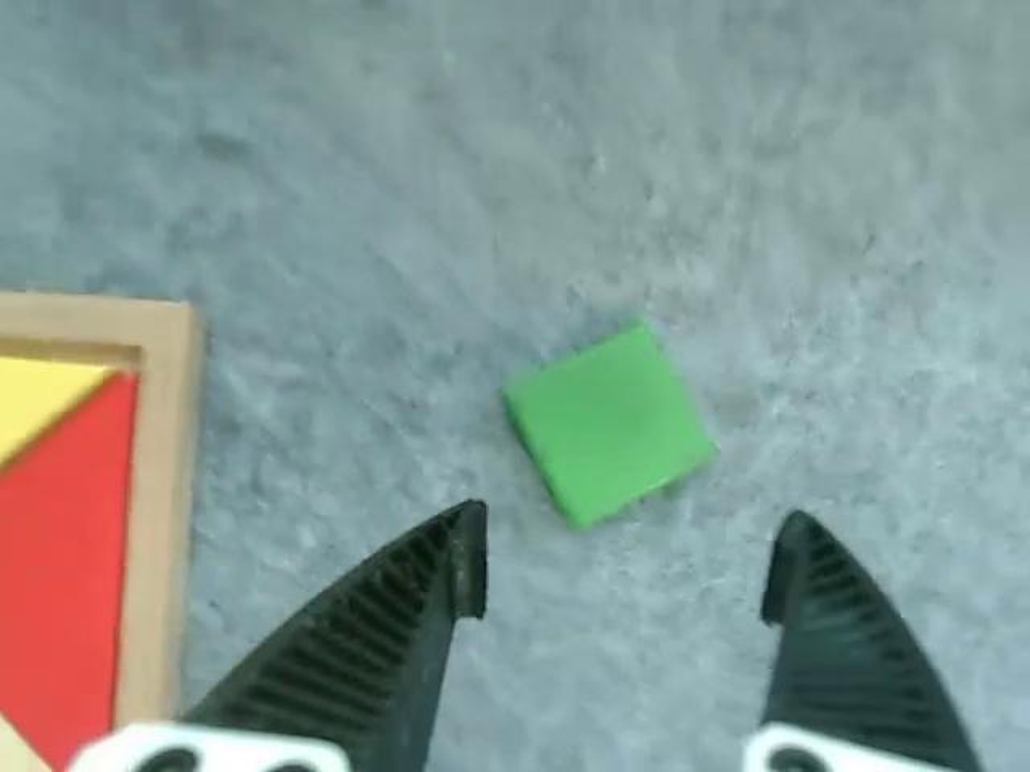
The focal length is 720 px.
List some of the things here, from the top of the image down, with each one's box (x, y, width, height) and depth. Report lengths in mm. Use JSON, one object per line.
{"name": "wooden puzzle tray", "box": [0, 293, 203, 479], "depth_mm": 156}
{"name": "green square block", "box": [505, 323, 211, 205], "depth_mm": 158}
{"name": "yellow triangle block", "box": [0, 357, 113, 108], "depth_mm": 155}
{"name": "red triangle block", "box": [0, 375, 137, 395], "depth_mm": 154}

